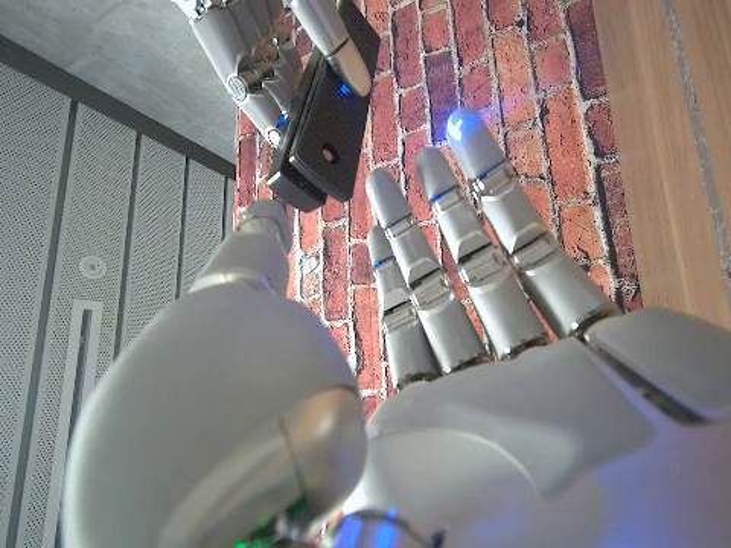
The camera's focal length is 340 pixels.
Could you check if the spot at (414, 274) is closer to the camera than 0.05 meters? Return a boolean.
false
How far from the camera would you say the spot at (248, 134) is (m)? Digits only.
0.975
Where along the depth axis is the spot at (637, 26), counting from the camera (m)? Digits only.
0.375
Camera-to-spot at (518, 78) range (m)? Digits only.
0.621
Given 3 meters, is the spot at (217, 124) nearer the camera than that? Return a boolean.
true
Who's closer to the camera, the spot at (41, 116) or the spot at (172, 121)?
spot at (41, 116)
